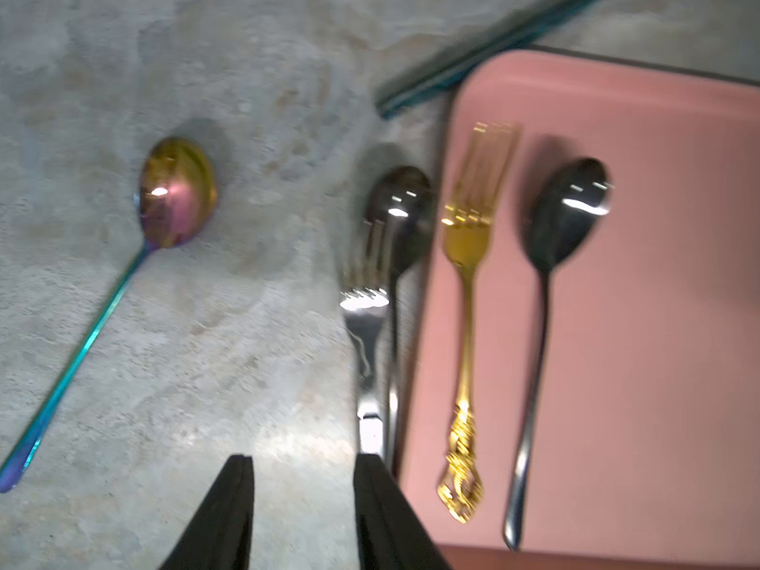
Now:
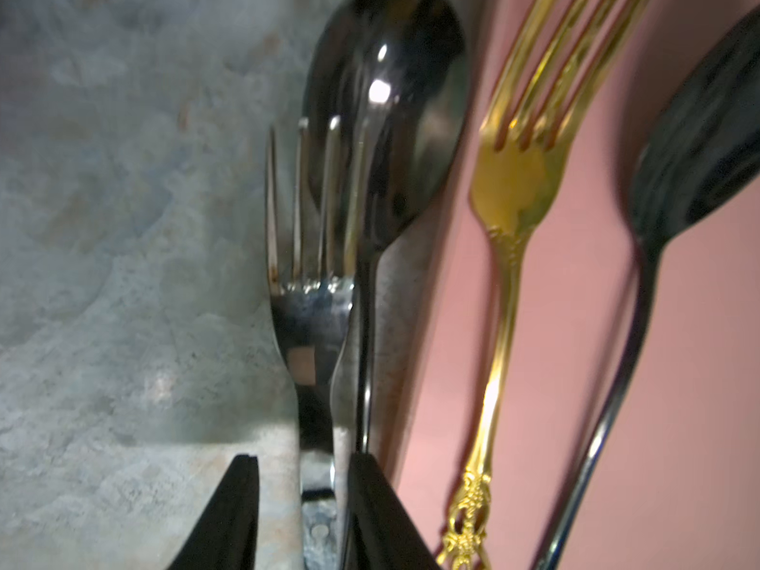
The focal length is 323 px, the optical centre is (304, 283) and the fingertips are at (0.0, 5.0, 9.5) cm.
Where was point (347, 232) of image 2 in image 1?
[383, 268]
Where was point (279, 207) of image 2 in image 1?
[349, 256]
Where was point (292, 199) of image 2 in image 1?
[356, 252]
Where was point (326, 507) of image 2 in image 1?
[374, 423]
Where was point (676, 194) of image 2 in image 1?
[549, 245]
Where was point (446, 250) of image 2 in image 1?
[433, 279]
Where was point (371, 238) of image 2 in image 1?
[396, 270]
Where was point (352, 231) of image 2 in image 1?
[386, 267]
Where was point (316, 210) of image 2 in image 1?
[368, 257]
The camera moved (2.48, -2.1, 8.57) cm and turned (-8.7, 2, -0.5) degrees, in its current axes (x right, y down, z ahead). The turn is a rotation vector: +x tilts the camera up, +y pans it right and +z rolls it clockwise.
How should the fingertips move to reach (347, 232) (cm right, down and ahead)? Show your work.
In image 1: (383, 268)
Lens distortion: small
Without the rotation = (383, 268) rotated by (8.7, -2, 0.5) degrees = (373, 219)
Disparity in x = 373 − 347 = 26 px
Pixels from centre = 373 − 304 = 69 px
Depth = (focal length × move right − pixels from centre × move ahead) / disparity = (323 × 2.48 − 69 × 8.57) / 26 = (801.04 − 591.33) / 26 = 209.71 / 26 = 8.1 cm
Right of the camera = (x − centre x) × depth / focal length = (347 − 304) × 8.1 / 323 = 1.1 cm
Down from the camera = (y − centre y) × depth / focal length = (232 − 283) × 8.1 / 323 = -1.3 cm
Offset = (right, down, depth) − fingertips = (1.1, -1.3, 8.1) − (0.0, 5.0, 9.5) = (1.1, -6.3, -1.4) cm
Between the fingers? no
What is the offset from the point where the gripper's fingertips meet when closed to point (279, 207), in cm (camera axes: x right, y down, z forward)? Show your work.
In image 1: (349, 256)
Lens distortion: small
Without the rotation = (349, 256) rotated by (8.7, -2, 0.5) degrees = (339, 206)
Disparity in x = 339 − 279 = 60 px
Pixels from centre = 339 − 304 = 35 px
Depth = (focal length × move right − pixels from centre × move ahead) / disparity = (323 × 2.48 − 35 × 8.57) / 60 = (801.04 − 299.95) / 60 = 501.09 / 60 = 8.4 cm
Right of the camera ≈ -0.7 cm
Down from the camera ≈ -1.8 cm
Offset = (right, down, depth) − fingertips = (-0.7, -1.8, 8.4) − (0.0, 5.0, 9.5) = (-0.7, -6.8, -1.1) cm
Between the fingers? no
